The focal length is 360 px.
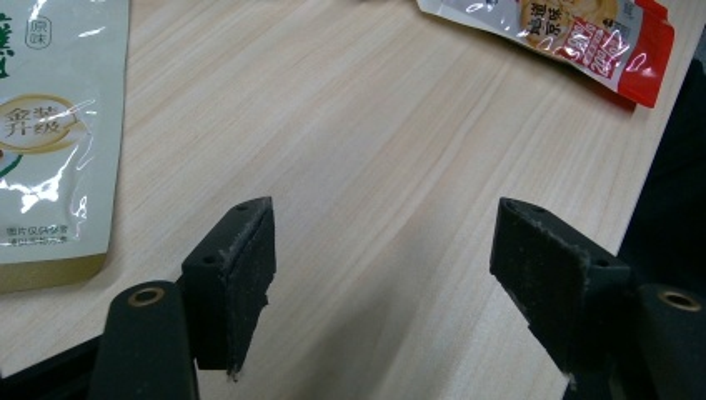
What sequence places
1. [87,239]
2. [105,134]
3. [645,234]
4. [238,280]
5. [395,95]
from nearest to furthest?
[238,280]
[87,239]
[105,134]
[395,95]
[645,234]

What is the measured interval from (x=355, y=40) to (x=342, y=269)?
117mm

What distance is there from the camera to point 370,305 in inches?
5.18

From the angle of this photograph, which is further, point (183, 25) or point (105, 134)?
point (183, 25)

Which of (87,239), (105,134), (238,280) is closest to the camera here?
(238,280)

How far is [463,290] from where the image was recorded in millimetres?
138

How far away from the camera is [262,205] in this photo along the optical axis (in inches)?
3.38

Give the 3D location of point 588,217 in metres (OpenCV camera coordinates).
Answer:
(0.103, 0.008, 0.158)

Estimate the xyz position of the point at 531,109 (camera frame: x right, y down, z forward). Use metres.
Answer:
(0.089, -0.045, 0.179)

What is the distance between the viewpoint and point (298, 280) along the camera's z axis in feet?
0.434

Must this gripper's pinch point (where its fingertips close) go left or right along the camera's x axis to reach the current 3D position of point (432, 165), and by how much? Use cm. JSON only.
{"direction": "right", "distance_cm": 2.5}

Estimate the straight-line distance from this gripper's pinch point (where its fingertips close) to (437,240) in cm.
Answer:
4.1

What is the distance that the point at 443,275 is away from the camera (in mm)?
139

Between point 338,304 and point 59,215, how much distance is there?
0.103m

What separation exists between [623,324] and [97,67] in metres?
0.202

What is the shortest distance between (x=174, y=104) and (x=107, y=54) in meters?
0.041

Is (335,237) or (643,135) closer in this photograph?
(335,237)

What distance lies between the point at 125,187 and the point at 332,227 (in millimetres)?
81

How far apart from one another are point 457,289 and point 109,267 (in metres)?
0.126

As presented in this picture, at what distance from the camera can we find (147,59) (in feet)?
0.536

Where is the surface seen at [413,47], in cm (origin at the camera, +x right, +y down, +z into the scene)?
(3.1, -7.9, 18.6)

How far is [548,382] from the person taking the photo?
12.8 cm

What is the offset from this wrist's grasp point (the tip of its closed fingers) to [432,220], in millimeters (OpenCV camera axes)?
(23, 1, 35)

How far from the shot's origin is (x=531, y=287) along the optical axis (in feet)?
0.260

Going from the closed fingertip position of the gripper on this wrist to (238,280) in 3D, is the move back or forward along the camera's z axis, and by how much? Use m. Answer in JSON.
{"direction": "back", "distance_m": 0.045}

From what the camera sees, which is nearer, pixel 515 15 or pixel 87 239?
pixel 87 239

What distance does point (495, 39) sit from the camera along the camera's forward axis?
0.642 feet
